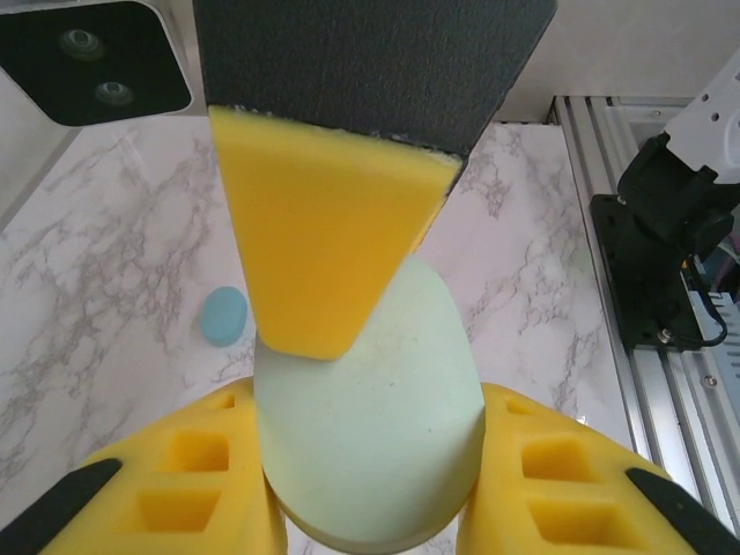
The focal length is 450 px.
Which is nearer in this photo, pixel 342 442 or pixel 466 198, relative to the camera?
pixel 342 442

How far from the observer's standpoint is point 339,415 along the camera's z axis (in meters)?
0.074

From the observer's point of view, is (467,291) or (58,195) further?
(58,195)

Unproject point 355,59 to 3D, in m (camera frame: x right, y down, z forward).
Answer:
(-0.002, -0.029, 0.060)

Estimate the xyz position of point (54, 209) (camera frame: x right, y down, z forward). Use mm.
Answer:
(-402, -86, 573)

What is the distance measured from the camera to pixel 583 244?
0.498 metres

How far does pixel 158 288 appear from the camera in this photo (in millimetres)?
491

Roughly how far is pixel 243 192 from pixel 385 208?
2.0cm

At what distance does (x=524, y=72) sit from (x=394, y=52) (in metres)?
0.677

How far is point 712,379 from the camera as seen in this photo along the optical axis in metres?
0.400

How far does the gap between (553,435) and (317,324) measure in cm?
4.1

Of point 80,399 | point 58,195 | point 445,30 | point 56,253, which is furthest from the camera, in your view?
point 58,195

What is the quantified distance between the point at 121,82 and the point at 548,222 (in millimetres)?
485

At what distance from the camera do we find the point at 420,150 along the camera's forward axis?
6.1 centimetres

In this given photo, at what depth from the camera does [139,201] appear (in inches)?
22.54

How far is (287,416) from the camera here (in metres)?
0.075

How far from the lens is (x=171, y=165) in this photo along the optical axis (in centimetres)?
61.2

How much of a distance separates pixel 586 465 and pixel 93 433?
0.449 metres

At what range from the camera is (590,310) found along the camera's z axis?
0.448 meters

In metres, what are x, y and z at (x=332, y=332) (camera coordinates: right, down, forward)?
(-0.006, 0.009, 0.074)

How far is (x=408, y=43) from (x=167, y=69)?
91 mm

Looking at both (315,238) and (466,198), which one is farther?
(466,198)

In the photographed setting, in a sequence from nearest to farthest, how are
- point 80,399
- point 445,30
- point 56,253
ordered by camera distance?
point 445,30
point 80,399
point 56,253
